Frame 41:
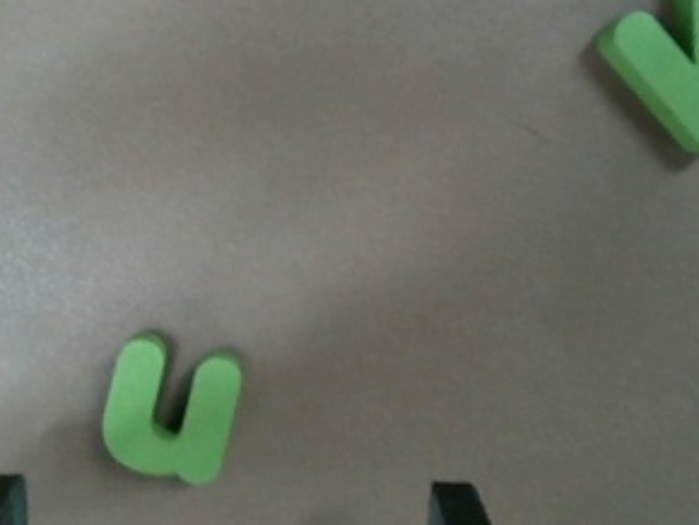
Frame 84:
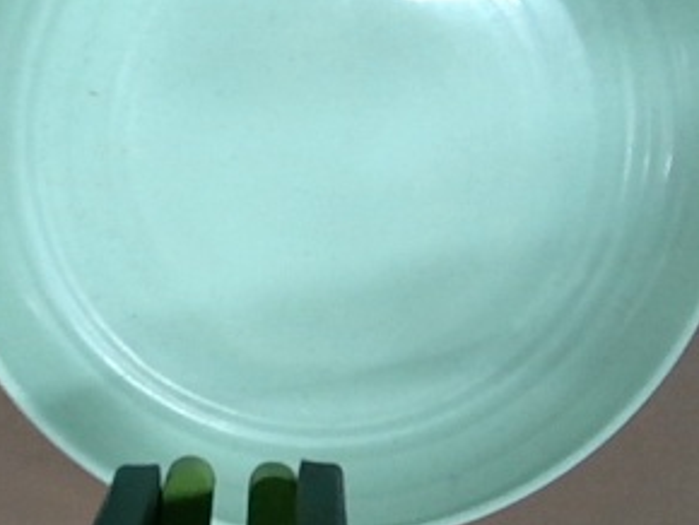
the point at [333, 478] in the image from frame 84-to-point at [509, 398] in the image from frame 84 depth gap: 9.8 centimetres
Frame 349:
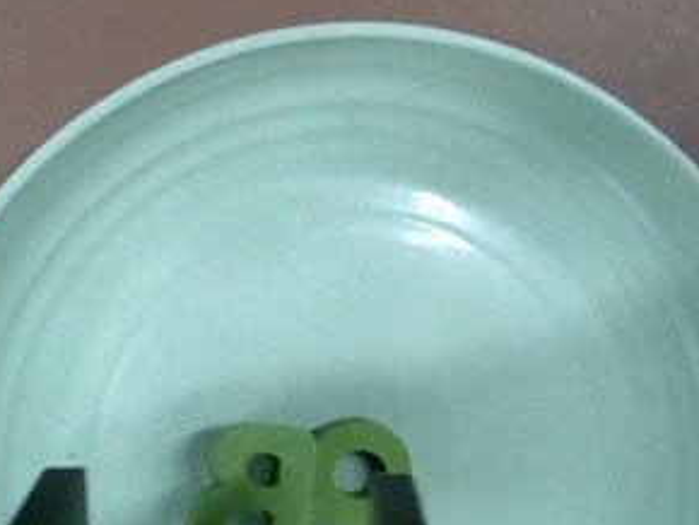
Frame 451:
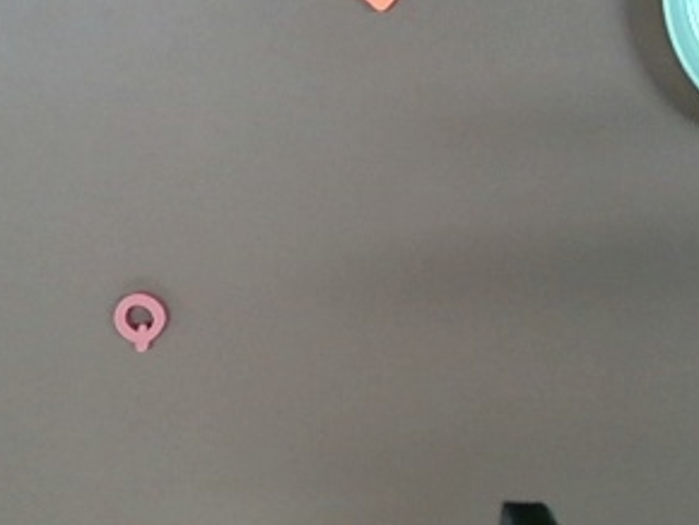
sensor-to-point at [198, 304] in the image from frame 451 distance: 60.5 centimetres
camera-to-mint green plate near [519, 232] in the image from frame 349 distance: 22.0 centimetres
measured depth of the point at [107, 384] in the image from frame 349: 20.8 centimetres
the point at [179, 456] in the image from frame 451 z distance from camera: 63.0 centimetres
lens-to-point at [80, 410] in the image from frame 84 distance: 22.7 centimetres
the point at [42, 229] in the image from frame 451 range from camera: 58.9 centimetres
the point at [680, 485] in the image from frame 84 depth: 29.0 centimetres
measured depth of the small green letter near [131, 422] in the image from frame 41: 17.6 centimetres
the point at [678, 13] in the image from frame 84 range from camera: 23.3 centimetres
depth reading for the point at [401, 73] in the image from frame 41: 18.1 centimetres
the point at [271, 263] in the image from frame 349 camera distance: 21.4 centimetres
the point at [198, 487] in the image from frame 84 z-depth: 15.4 centimetres
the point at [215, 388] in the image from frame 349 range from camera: 21.3 centimetres
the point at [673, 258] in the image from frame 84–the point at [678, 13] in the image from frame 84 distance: 6.2 centimetres
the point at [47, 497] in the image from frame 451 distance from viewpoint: 63.4 centimetres
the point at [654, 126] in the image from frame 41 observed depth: 18.7 centimetres
